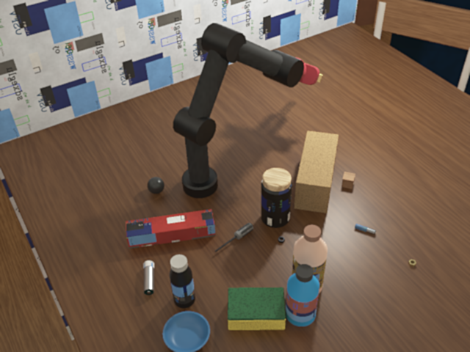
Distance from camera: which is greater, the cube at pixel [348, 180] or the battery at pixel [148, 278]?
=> The cube.
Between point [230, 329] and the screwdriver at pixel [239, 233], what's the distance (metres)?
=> 0.221 m.
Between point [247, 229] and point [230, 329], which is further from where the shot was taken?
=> Point [247, 229].
